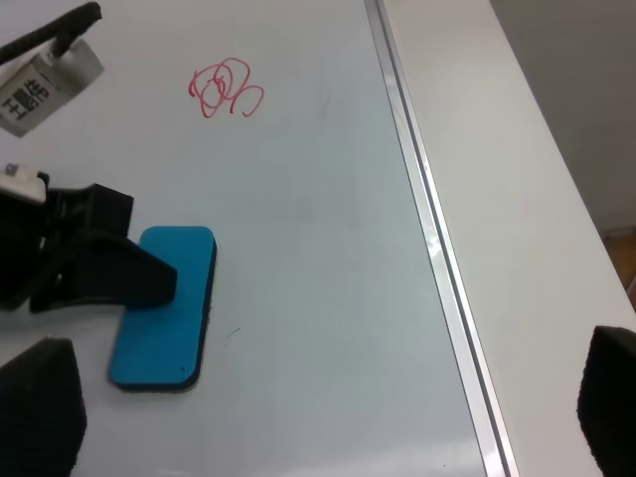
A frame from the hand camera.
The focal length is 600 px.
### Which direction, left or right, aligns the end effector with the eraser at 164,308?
Left

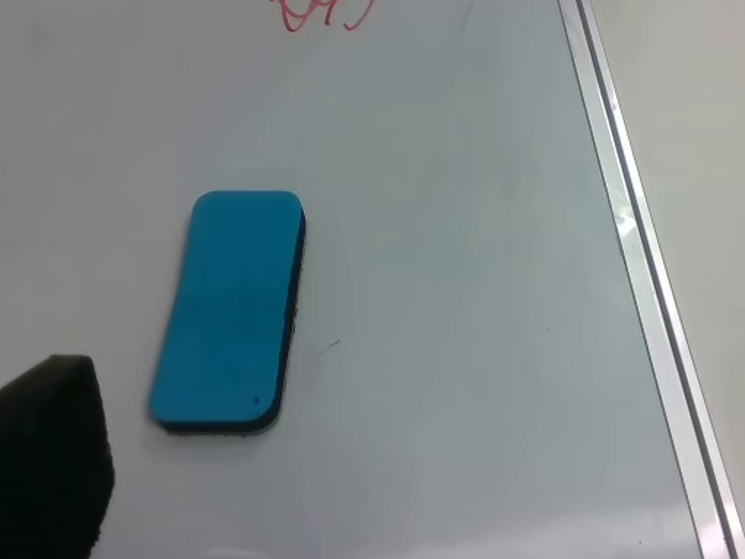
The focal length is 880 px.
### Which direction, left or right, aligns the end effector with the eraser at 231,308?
Left

